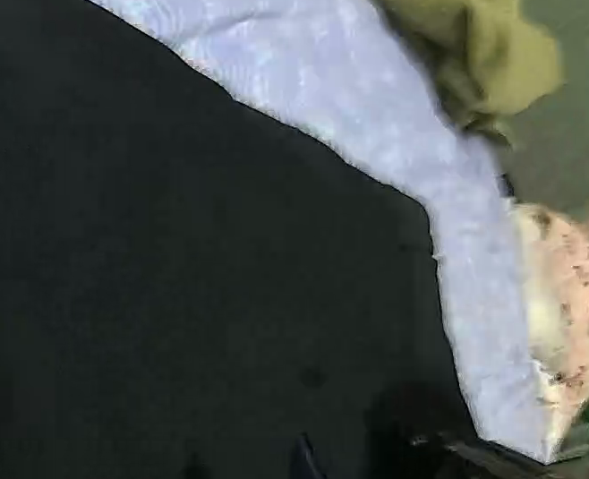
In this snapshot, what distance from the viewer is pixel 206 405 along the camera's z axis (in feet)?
0.51

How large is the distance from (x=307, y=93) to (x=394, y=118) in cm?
13.9

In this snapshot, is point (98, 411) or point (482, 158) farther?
point (482, 158)

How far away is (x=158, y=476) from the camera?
0.13 metres

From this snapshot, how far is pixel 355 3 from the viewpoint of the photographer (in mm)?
544

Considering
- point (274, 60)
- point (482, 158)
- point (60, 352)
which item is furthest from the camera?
point (482, 158)

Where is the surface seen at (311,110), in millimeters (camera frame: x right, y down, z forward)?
(13, -82, 347)

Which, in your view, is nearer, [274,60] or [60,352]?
[60,352]

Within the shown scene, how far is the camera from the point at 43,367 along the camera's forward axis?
11.8 cm

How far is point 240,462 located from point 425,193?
0.34 metres

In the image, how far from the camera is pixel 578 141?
4.387 ft

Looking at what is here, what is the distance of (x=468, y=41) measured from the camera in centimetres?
59.8

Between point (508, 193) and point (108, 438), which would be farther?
point (508, 193)

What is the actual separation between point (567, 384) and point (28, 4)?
37.10 inches

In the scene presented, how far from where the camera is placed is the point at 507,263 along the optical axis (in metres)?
0.63

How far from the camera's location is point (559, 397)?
0.78 metres

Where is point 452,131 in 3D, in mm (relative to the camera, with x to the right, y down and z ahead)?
(195, -131, 638)

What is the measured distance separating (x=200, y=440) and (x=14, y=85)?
116 mm

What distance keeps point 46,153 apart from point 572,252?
1.10m

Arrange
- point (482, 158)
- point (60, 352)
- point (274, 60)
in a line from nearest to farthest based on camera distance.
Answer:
point (60, 352) → point (274, 60) → point (482, 158)

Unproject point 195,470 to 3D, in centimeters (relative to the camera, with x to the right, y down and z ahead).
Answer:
(-2.6, 6.5, 14.3)

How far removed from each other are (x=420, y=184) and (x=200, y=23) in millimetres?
240

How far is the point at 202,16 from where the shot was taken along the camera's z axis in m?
0.29
